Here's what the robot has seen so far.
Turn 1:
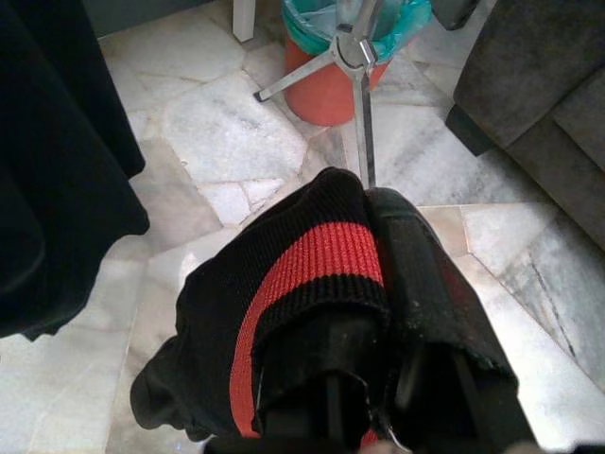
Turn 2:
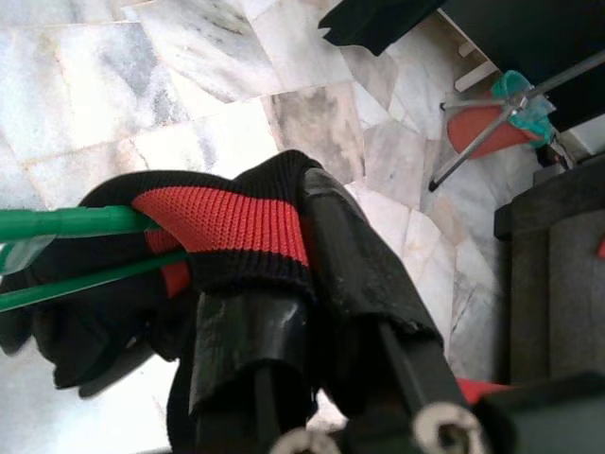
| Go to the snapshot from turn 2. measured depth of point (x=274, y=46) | 1085 millimeters. |
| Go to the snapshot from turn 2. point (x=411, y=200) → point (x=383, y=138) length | 224 millimeters. |
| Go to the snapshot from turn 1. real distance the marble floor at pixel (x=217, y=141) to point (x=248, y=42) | 292 millimeters. |
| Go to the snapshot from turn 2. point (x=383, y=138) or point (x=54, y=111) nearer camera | Point (x=54, y=111). |
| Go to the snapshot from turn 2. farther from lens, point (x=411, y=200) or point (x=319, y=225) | Point (x=411, y=200). |
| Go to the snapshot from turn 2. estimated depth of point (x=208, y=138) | 900 millimeters. |
